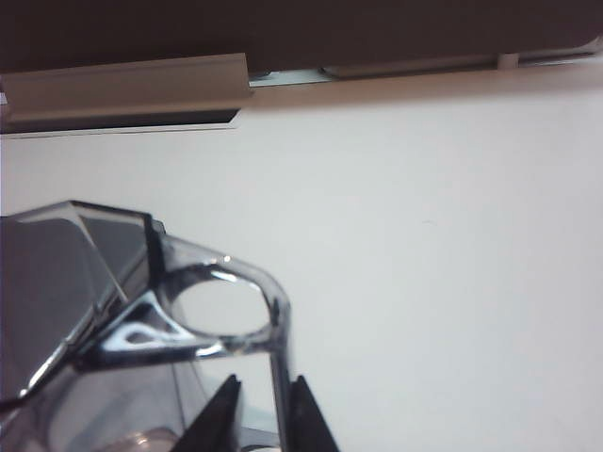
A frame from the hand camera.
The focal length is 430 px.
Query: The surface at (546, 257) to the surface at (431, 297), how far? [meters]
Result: 0.072 m
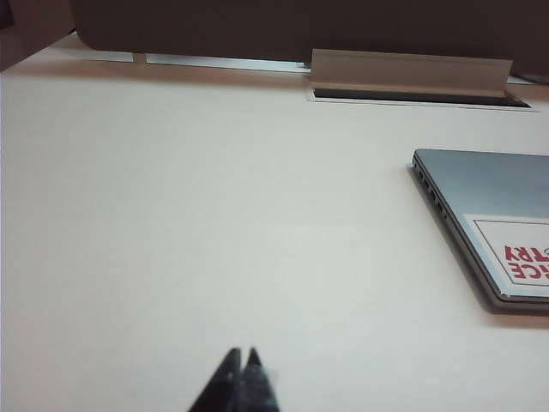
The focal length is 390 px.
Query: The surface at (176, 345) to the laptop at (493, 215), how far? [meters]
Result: 0.293 m
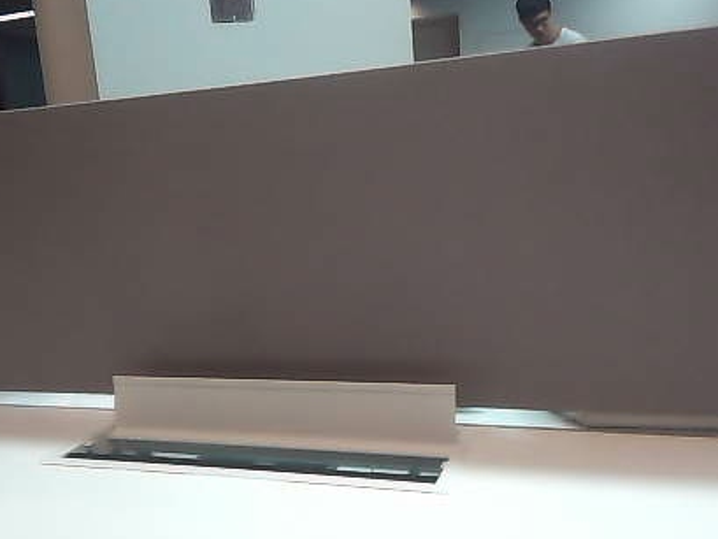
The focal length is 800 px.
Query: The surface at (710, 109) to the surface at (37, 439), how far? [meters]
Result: 0.705 m
